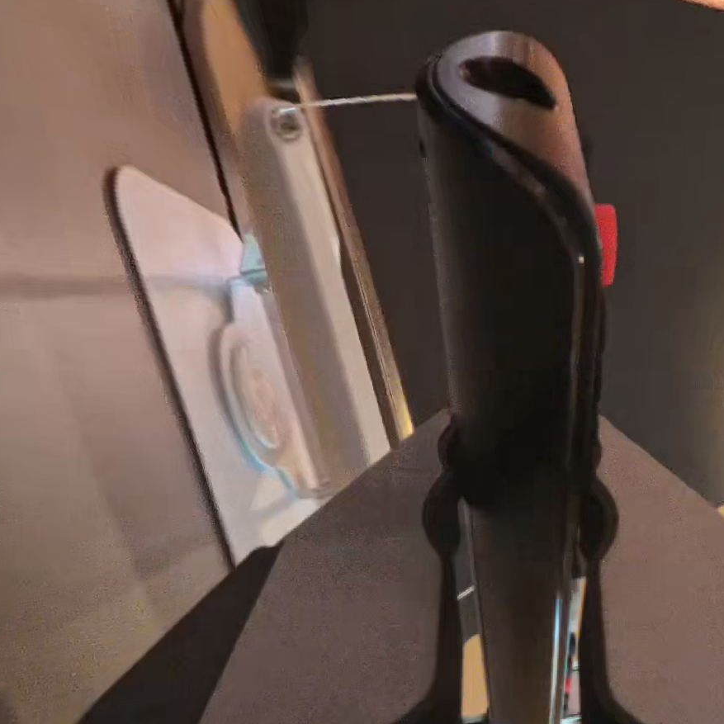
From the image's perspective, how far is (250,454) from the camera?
389mm

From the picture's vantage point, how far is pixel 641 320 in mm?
352

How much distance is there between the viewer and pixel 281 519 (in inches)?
15.87

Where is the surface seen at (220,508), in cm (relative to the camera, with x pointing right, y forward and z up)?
(-6.3, 33.3, -7.2)

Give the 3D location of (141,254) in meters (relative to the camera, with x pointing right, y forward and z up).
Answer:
(-0.092, 0.344, 0.044)

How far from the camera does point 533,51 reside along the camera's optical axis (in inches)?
3.84

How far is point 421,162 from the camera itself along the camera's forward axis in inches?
12.03

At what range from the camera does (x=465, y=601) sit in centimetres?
29.4

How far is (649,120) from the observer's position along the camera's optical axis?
363 millimetres

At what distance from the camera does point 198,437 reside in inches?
13.23

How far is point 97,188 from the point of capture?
334 mm

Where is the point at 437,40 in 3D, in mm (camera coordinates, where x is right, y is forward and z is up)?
(37, 314, 135)

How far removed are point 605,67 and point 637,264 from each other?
9.8 cm
